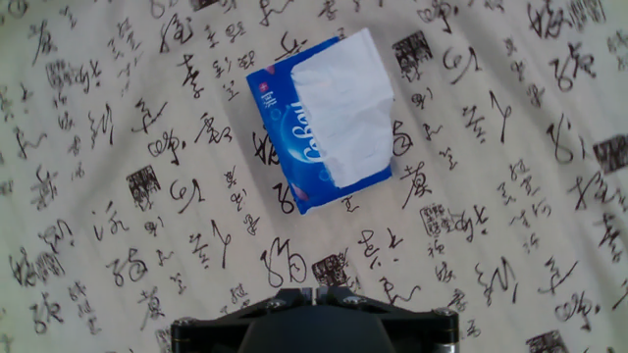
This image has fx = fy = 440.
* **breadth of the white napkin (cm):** 8
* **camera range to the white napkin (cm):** 39
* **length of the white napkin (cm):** 12
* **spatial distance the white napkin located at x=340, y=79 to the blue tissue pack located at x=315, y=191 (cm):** 10
